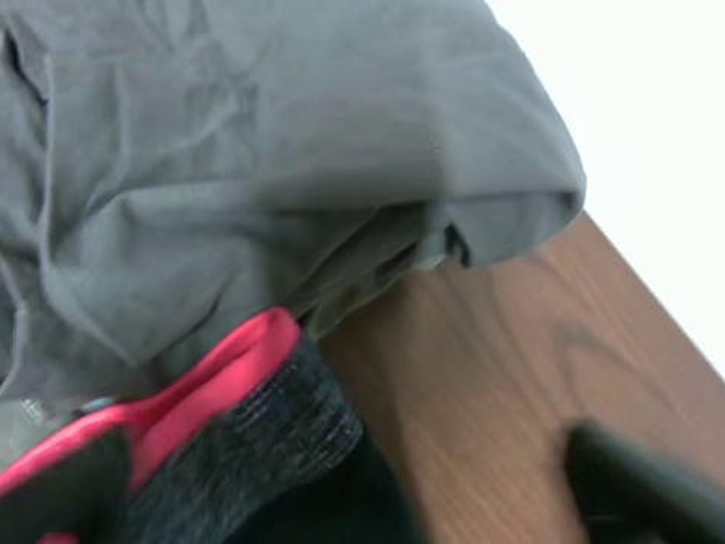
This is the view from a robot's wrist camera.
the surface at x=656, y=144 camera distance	12 inches
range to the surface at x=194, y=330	5 inches
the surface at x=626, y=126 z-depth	12 inches
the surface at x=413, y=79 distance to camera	8 inches
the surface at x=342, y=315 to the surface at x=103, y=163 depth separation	3 inches
